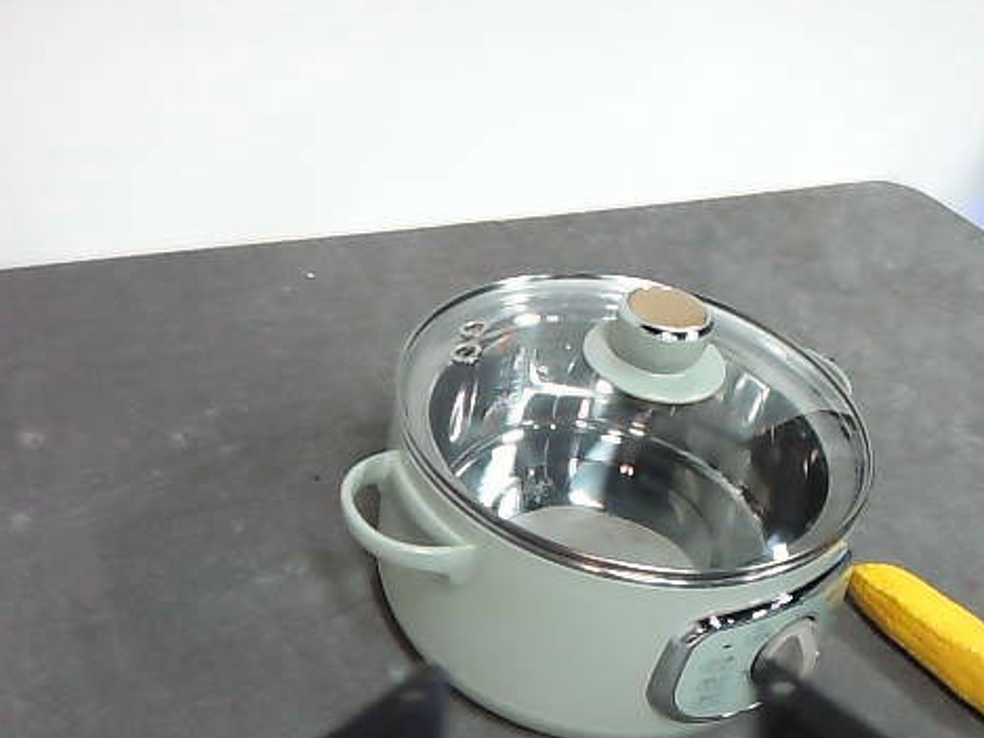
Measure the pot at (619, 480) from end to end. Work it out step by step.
True size ≈ 22.4 cm
Edge pixels: (394, 422), (838, 602)
Size in pixels = √((838 - 394)² + (602 - 422)²) = 479 px
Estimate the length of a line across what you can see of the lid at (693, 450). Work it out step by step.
True size ≈ 23.3 cm
Edge pixels: (405, 354), (860, 506)
Size in pixels = √((860 - 405)² + (506 - 354)²) = 480 px
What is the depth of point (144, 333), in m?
0.66
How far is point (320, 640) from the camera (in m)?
0.50
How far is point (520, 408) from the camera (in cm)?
54.2
